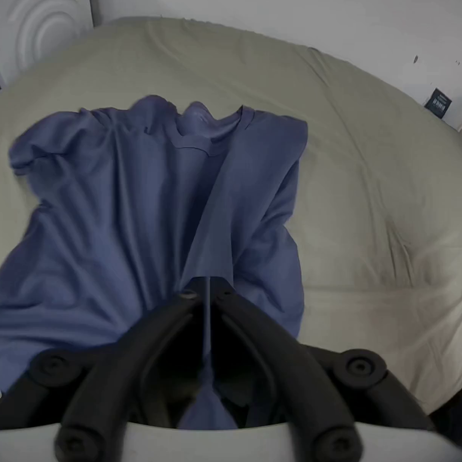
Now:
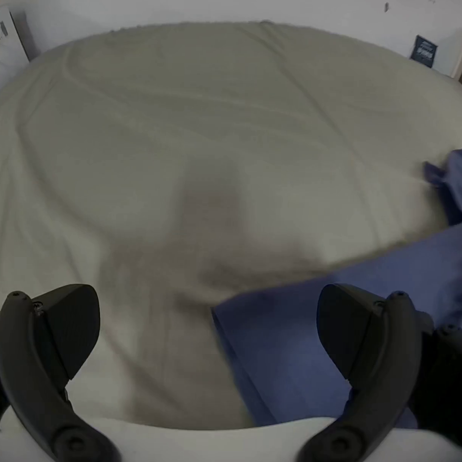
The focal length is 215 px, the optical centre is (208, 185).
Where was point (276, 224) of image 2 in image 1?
[323, 180]
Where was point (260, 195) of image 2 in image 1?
[316, 165]
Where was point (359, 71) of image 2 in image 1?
[377, 109]
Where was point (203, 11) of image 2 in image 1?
[264, 23]
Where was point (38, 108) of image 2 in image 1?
[145, 70]
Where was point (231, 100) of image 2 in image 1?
[298, 110]
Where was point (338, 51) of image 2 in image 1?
[365, 89]
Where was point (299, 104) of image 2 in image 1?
[336, 123]
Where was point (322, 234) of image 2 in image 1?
[343, 190]
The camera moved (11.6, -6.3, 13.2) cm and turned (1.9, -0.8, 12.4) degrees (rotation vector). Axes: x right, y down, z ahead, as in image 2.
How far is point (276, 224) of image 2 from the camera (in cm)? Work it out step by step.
Same point in image 1: (323, 180)
Lens distortion: too large to triangulate
Depth ≈ 14.8 cm
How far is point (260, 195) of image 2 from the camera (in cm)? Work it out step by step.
Same point in image 1: (316, 165)
Lens distortion: too large to triangulate
Depth ≈ 16.3 cm
